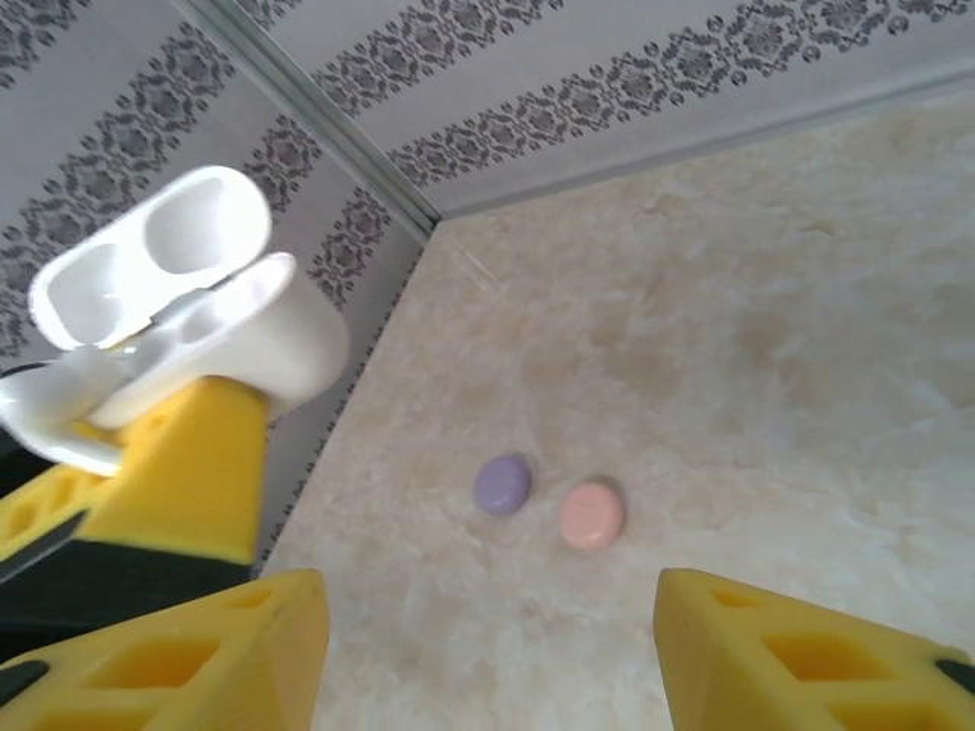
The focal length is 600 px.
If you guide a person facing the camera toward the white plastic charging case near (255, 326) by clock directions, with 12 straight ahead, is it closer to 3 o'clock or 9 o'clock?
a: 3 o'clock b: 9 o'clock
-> a
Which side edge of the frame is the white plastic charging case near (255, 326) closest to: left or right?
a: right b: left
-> b
